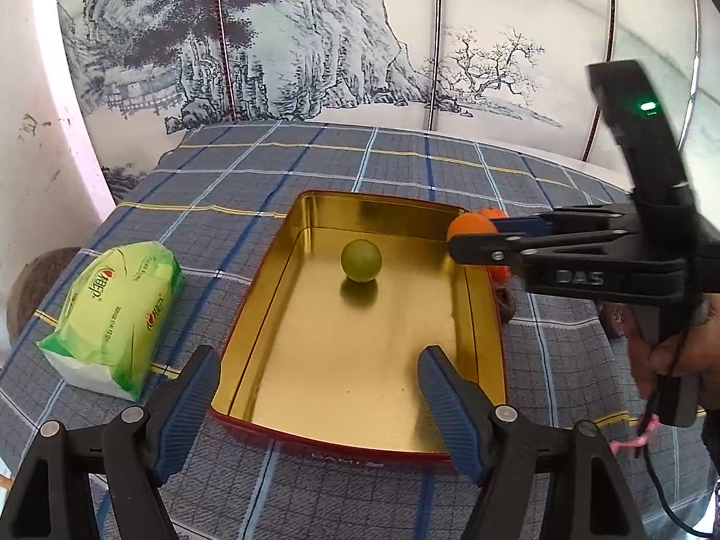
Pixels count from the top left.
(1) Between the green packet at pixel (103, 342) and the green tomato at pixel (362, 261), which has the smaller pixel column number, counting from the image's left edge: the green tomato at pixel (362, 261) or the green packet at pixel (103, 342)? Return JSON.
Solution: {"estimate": "the green packet"}
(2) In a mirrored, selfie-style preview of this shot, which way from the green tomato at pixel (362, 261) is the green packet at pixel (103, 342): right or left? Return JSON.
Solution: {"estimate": "right"}
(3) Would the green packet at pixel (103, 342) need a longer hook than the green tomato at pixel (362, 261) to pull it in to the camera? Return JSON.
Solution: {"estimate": "no"}
